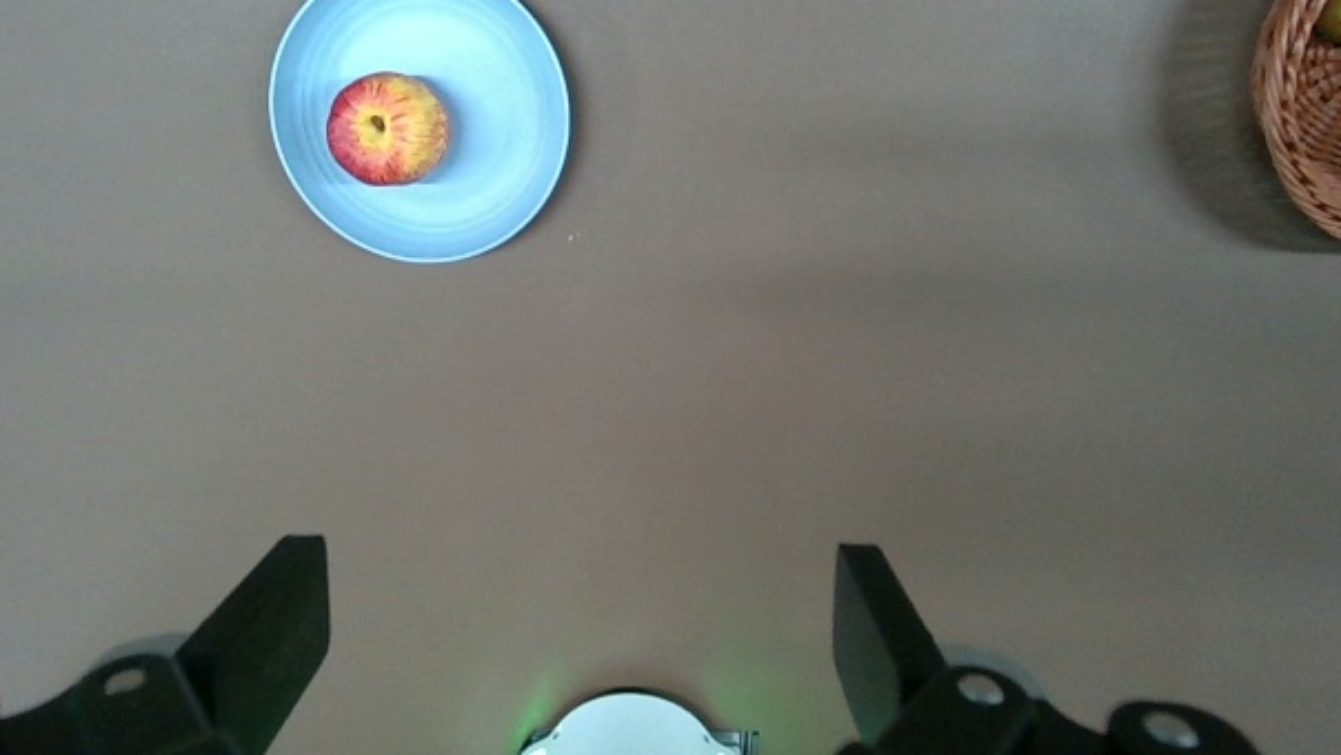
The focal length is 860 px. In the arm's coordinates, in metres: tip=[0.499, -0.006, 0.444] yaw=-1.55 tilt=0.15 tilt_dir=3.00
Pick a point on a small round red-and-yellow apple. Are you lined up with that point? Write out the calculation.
Small round red-and-yellow apple: pixel (387, 129)
Spot straight below the gripper: (637, 206)
Gap right in the image ~ -0.151 m
Gap up in the image ~ 0.061 m
Image right, in the arm's axes = (cos(yaw), sin(yaw)) = (cos(-1.55), sin(-1.55)) = (0.021, -1.000)
Image up, in the arm's axes = (-sin(yaw), cos(yaw)) = (1.000, 0.021)
Move = gap right * image right + gap up * image up = -0.151 * (0.021, -1.000) + 0.061 * (1.000, 0.021) = (0.058, 0.152) m
Goal = tip + move = (0.499, -0.006) + (0.058, 0.152) = (0.557, 0.146) m
Distance to move = sqrt(0.058**2 + 0.152**2) = 0.163 m
Lined up (within 0.02 m)? 0.163 >= 0.02, so no
